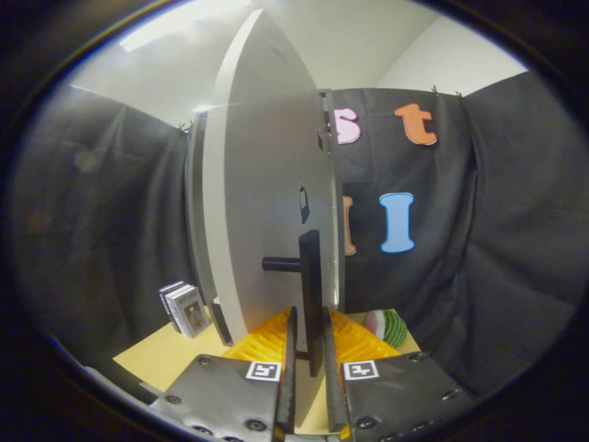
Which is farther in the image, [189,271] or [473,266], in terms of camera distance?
[189,271]

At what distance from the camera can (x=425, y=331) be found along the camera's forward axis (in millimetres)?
683

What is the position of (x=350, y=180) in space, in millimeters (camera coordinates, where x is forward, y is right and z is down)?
(726, 207, -176)

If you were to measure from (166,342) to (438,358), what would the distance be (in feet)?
4.422

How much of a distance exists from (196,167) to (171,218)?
0.696m

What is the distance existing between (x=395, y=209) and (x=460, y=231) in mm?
290

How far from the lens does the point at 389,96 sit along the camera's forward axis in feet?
1.985

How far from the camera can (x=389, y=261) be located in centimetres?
70.3

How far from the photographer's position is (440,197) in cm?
58.6

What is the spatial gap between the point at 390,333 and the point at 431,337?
0.503 meters

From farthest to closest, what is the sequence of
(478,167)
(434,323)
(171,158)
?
(171,158) → (434,323) → (478,167)

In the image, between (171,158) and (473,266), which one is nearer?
(473,266)

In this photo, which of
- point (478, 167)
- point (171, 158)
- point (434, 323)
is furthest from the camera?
point (171, 158)

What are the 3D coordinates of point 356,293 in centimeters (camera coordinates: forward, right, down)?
(77.5, 26.1, 35.5)

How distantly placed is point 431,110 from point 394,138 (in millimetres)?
240

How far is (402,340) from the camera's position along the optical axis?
1.554ft

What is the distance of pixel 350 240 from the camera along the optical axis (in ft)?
2.486

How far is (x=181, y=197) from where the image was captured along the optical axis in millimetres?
1041

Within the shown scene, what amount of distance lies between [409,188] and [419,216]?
0.123 meters

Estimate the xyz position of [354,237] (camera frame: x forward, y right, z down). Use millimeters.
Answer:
(748, 232, 71)

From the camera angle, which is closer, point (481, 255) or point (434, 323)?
point (481, 255)

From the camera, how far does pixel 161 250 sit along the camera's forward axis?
87.2 centimetres

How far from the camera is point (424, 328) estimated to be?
0.687 m
